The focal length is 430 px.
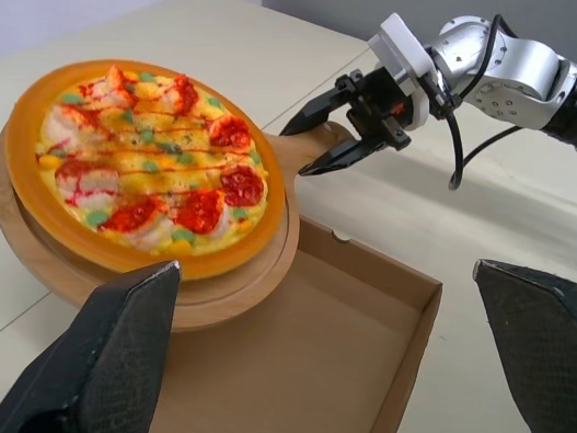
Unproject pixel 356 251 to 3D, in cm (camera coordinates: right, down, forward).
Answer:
(5.6, 2.9, 35.6)

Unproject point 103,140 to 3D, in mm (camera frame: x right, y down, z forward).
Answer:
(-107, -43, 249)

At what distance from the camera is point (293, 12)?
2.887 ft

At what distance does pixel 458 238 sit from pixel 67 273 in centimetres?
35.7

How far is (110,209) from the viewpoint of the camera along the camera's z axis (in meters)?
0.231

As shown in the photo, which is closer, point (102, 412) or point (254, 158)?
point (102, 412)

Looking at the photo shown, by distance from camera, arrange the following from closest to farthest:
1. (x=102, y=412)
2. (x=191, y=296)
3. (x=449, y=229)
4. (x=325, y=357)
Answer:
(x=102, y=412) → (x=191, y=296) → (x=325, y=357) → (x=449, y=229)

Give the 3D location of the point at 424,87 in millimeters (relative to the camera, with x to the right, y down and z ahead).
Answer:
(94, -89, 299)

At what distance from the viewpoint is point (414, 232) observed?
431mm

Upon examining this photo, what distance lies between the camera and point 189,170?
264 millimetres

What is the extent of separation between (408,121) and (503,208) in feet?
0.685

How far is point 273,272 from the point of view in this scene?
0.276m

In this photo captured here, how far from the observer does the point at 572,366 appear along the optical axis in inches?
2.63

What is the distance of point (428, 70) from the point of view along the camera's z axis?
0.292 meters

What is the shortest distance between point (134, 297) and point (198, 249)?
6.69 inches

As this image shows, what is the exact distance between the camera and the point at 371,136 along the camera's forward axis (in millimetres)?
355

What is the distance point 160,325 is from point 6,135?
20.1 cm

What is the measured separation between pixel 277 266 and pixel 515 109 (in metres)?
0.241

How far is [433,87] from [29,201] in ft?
0.842

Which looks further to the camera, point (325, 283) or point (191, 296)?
point (325, 283)

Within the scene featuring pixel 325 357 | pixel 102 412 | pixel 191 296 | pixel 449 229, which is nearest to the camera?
pixel 102 412

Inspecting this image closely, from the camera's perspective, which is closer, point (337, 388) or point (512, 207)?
point (337, 388)

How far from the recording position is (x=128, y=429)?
2.71 inches
